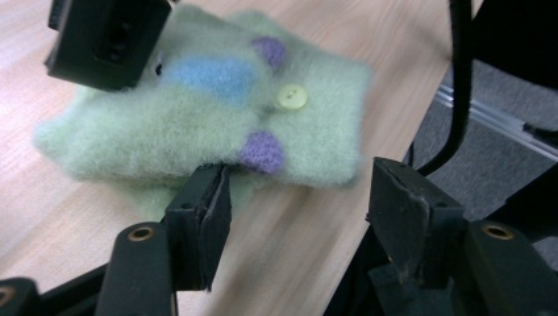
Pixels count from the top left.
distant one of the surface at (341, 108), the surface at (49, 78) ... the surface at (49, 78)
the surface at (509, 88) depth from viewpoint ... 102 centimetres
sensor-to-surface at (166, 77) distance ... 10 centimetres
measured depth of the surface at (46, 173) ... 12 centimetres
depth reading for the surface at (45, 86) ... 14 centimetres
